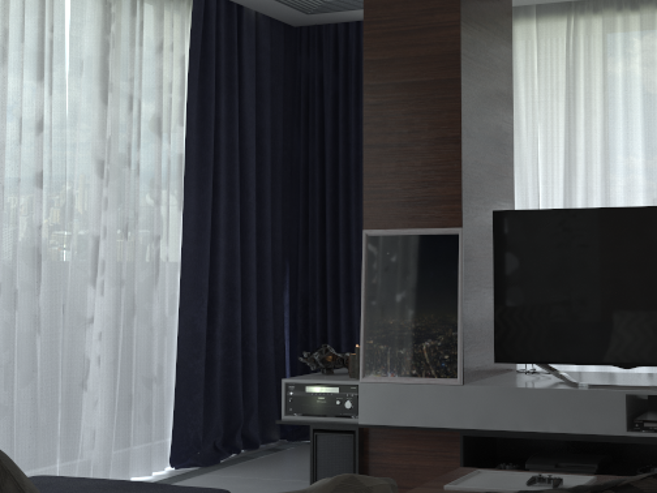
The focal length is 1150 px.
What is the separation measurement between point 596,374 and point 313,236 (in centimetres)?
222

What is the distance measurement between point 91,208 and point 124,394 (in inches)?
37.2

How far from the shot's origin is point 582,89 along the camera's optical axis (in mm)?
6534

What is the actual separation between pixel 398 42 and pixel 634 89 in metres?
1.73

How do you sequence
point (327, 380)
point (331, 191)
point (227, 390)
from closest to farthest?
point (327, 380), point (227, 390), point (331, 191)

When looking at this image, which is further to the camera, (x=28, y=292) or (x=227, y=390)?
(x=227, y=390)

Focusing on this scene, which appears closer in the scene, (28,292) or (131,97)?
(28,292)

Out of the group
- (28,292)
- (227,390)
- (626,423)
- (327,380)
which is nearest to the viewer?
(626,423)

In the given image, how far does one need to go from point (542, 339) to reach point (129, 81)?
7.79 feet

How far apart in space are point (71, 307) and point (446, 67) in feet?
6.73

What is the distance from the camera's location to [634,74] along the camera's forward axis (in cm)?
639

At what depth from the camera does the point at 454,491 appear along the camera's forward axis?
11.7 ft

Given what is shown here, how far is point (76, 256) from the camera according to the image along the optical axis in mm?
5508

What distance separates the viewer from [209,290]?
255 inches

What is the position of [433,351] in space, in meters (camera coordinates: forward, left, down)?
(5.23, -0.48, 0.47)

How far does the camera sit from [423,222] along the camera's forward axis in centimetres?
530

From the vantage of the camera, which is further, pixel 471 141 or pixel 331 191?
pixel 331 191

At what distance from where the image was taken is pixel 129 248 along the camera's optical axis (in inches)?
230

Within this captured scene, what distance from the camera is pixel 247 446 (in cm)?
679

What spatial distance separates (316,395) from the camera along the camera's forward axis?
5542mm

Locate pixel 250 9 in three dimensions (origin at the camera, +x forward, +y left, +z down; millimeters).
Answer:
(6796, 458, -1397)

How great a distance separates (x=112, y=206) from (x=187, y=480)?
139cm

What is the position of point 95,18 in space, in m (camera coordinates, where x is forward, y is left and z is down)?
(5.58, 1.11, -1.09)
